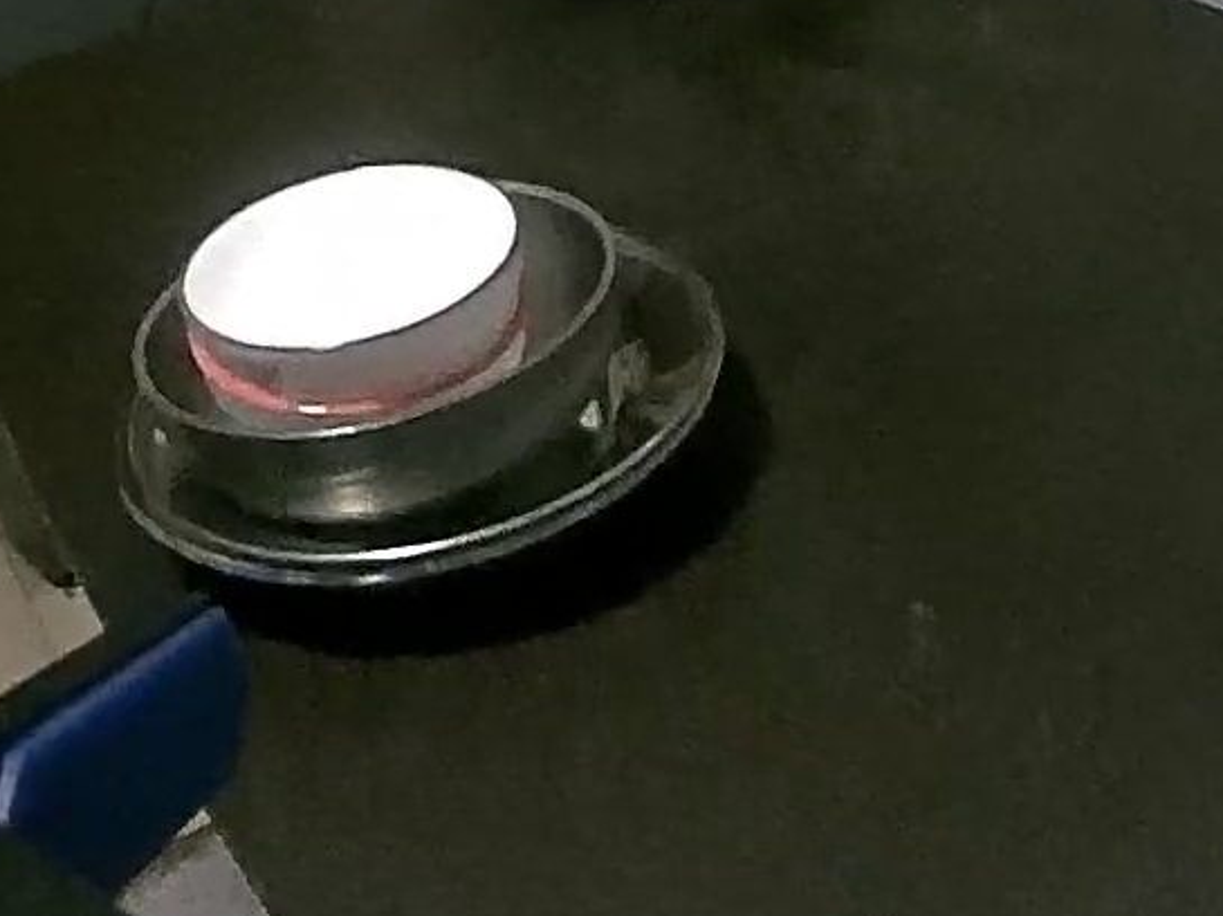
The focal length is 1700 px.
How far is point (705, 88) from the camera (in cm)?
64.5
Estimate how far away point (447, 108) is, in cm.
65.5
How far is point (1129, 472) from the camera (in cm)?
42.9
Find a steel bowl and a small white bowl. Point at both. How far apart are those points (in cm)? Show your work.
Steel bowl: pixel (362, 470), depth ≈ 38.5 cm
Small white bowl: pixel (348, 286), depth ≈ 39.9 cm
Gap in the image plane ≈ 4.3 cm
Depth gap = 39.9 - 38.5 = 1.4 cm
Straight-line distance = √(gap in the image plane² + depth gap²) = √(4.3² + 1.4²) = 4.5 cm
